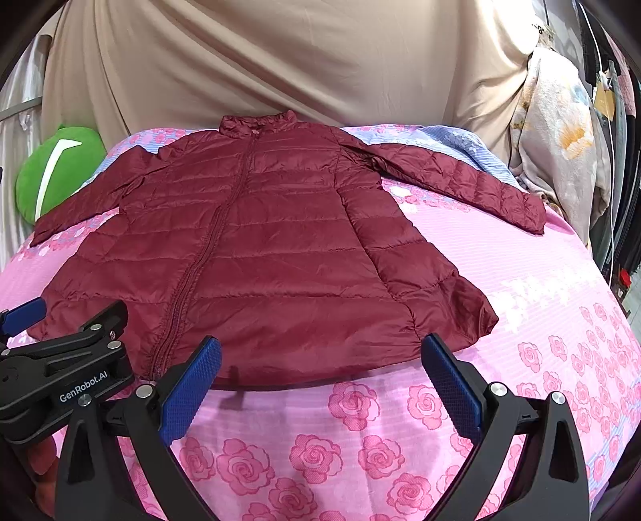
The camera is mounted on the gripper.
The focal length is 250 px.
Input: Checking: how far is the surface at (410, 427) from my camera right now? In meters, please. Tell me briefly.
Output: 0.142 m or so.
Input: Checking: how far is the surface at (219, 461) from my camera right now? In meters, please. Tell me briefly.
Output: 0.121 m or so.
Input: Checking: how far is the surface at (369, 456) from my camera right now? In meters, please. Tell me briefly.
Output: 0.129 m or so.
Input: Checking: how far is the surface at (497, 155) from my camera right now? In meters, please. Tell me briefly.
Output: 0.541 m or so.
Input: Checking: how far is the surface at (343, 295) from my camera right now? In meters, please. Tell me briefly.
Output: 0.212 m or so.
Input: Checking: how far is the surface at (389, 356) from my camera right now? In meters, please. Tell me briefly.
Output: 0.157 m or so.
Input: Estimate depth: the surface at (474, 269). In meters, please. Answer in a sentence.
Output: I'd say 0.284 m.
